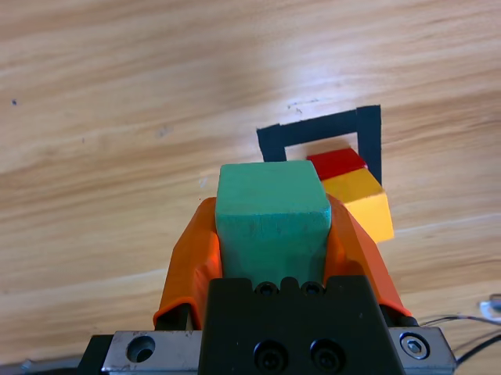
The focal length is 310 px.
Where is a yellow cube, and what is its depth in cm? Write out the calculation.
Position in the image: (357, 189)
Edge pixels: (341, 175), (392, 227)
Span in pixels = √((392 - 341)² + (227 - 175)²) = 73 px
Physical span ≈ 5.0 cm
Depth = focal length · physical span / span in pixels = 310 · 5.0 / 73 = 21.2 cm
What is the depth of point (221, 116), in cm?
25.4
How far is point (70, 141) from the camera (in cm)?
26.4
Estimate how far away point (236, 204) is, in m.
0.114
